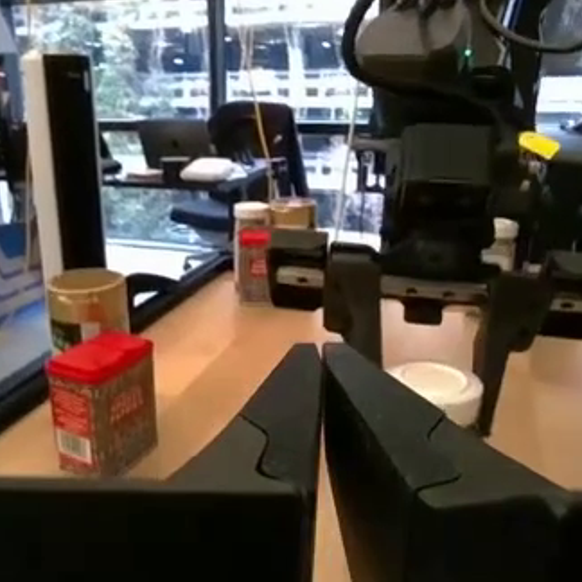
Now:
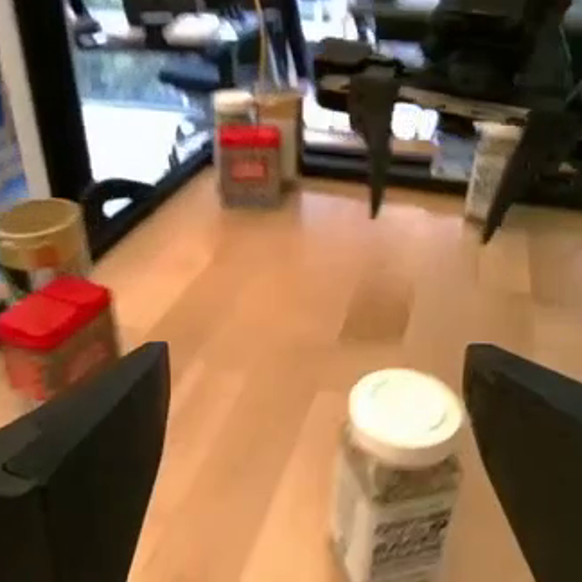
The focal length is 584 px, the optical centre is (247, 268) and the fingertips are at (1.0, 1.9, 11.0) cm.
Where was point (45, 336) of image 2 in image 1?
[97, 371]
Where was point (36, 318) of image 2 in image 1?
[88, 357]
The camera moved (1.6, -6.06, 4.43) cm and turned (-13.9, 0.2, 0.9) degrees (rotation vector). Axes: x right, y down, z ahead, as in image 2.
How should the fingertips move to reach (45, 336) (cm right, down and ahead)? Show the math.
In image 1: (97, 371)
Lens distortion: small
Without the rotation = (97, 371) rotated by (13.9, -0.2, -0.9) degrees = (97, 231)
Parallax in y = 231 - 336 = -105 px
Pixels from centre = 231 - 268 = -37 px
Depth = (focal length * move down - pixels from centre * move ahead) / parallax = (584 * (-6.06) - (-37) * 4.43) / (-105) = (-3539.04 - (-163.91)) / (-105) = -3375.13 / (-105) = 32.1 cm
Right of the camera = (x - centre x) * depth / focal length = (45 - 247) * 32.1 / 584 = -11.1 cm
Down from the camera = (y - centre y) * depth / focal length = (336 - 268) * 32.1 / 584 = 3.7 cm
Offset = (right, down, depth) - fingertips = (-11.1, 3.7, 32.1) - (1.0, 1.9, 11.0) = (-12.1, 1.8, 21.1) cm
If I closed now, would that point be between the fingertips? no
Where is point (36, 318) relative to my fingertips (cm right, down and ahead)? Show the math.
In image 1: (88, 357)
Lens distortion: small
Without the rotation = (88, 357) rotated by (13.9, -0.2, -0.9) degrees = (87, 217)
Parallax in y = 217 - 318 = -101 px
Pixels from centre = 217 - 268 = -51 px
Depth = (focal length * move down - pixels from centre * move ahead) / parallax = (584 * (-6.06) - (-51) * 4.43) / (-101) = (-3539.04 - (-225.93)) / (-101) = -3313.11 / (-101) = 32.8 cm
Right of the camera = (x - centre x) * depth / focal length = (36 - 247) * 32.8 / 584 = -11.9 cm
Down from the camera = (y - centre y) * depth / focal length = (318 - 268) * 32.8 / 584 = 2.8 cm
Offset = (right, down, depth) - fingertips = (-11.9, 2.8, 32.8) - (1.0, 1.9, 11.0) = (-12.9, 0.9, 21.8) cm
If I closed now, would that point be between the fingertips? no
